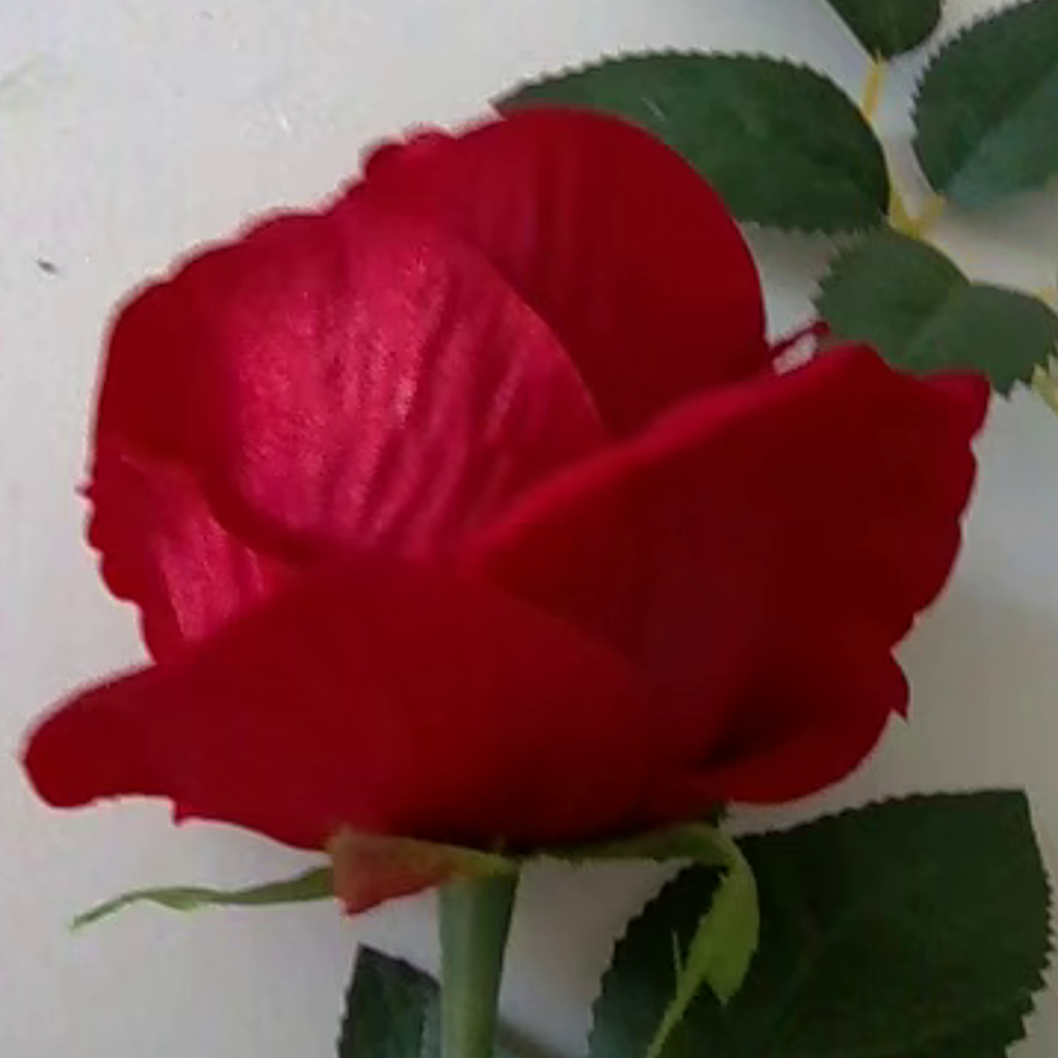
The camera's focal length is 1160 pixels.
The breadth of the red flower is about 7.8 cm.
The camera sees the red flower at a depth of 8.8 cm.
